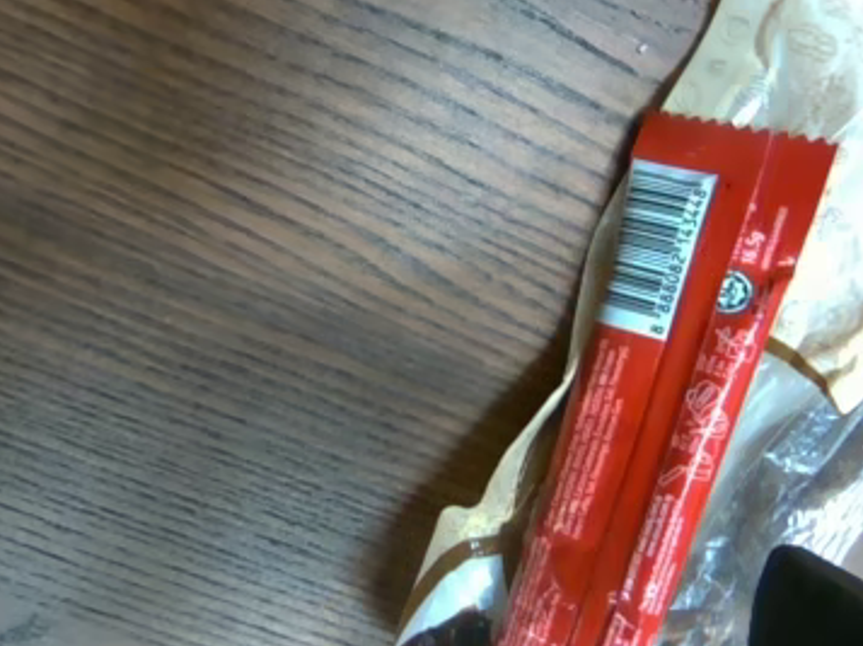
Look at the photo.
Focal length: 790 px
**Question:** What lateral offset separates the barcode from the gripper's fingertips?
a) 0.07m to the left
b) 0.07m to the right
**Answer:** b

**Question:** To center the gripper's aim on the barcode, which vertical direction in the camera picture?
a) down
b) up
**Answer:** b

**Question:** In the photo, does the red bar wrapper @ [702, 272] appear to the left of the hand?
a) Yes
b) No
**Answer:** b

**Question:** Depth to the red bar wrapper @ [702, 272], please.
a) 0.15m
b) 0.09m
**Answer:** a

